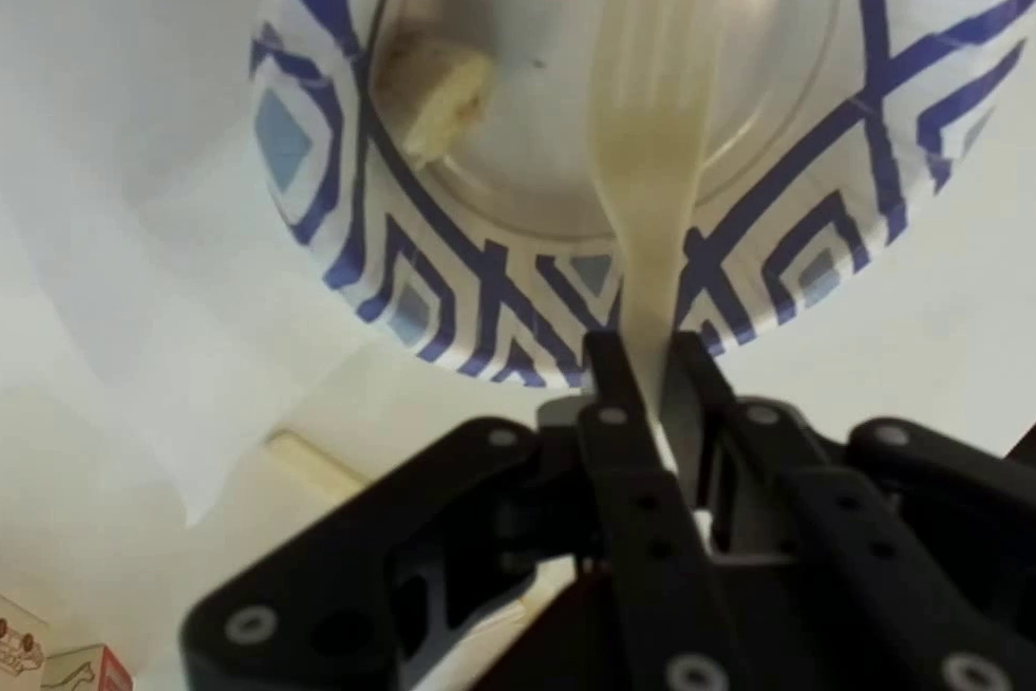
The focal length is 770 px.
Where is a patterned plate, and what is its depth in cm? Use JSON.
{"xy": [463, 248], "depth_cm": 17.4}
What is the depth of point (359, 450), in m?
0.239
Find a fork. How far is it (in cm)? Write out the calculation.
Location: (664, 155)
Opposite edges: (593, 166), (699, 179)
Apparent span = √((699 - 593)² + (179 - 166)²) = 107 px
True span ≈ 2.3 cm
Distance = focal length · true span / apparent span = 770 · 2.3 / 107 = 16.6 cm
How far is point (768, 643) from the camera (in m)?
0.083
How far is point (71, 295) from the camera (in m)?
0.178
